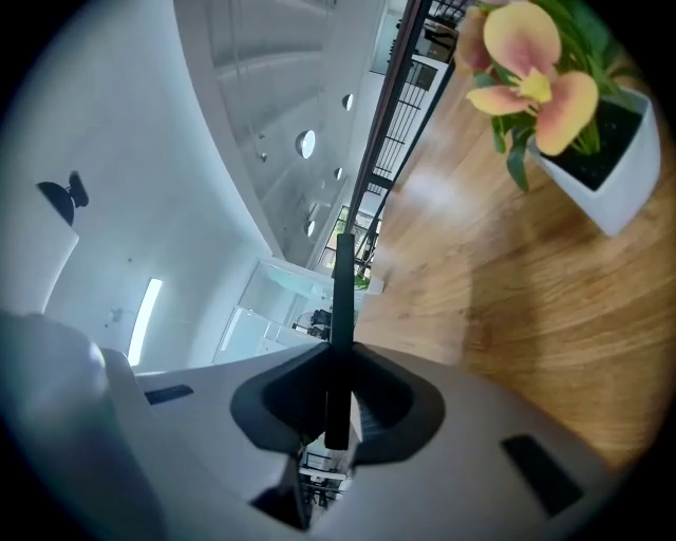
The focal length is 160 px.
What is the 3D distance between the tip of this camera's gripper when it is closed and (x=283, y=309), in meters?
3.803

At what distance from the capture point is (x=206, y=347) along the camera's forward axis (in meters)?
2.023

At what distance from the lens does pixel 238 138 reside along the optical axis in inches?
77.26

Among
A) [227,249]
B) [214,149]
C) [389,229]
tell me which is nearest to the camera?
[389,229]

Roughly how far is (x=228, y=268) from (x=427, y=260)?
3.076 meters

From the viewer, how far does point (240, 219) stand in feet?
6.408

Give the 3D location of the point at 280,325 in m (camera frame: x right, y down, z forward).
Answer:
(-0.974, 0.993, 2.444)

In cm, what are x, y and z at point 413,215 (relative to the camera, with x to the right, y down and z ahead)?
(20.8, -14.3, 41.5)

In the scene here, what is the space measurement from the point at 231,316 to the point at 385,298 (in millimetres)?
2760

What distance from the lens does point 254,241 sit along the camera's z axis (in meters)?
2.518

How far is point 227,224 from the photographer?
225.8 centimetres

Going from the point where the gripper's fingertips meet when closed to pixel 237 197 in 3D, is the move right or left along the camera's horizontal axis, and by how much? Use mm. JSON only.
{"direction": "left", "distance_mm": 1112}

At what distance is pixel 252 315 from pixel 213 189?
77.88 inches

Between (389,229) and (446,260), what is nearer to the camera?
(446,260)

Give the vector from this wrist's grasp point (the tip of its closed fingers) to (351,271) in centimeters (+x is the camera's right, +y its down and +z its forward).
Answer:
(1.6, -4.9, 1.1)

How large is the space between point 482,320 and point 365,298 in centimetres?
51.7

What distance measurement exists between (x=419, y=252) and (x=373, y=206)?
22.325 feet

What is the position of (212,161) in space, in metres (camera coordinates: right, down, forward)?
(-1.148, -0.948, 1.058)

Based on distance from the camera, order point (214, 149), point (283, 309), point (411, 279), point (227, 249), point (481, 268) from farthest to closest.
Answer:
point (283, 309), point (227, 249), point (214, 149), point (411, 279), point (481, 268)

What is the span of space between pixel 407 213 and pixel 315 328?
3591 millimetres

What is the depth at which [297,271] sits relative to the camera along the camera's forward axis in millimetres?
2709

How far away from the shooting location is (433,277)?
0.241 metres

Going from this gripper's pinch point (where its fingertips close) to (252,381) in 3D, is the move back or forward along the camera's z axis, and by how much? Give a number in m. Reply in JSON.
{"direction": "back", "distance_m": 0.052}

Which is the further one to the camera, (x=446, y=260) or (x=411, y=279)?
(x=411, y=279)

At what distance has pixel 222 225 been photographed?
2.313m

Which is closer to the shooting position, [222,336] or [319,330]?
[222,336]

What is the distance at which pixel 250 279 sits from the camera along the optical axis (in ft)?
8.266
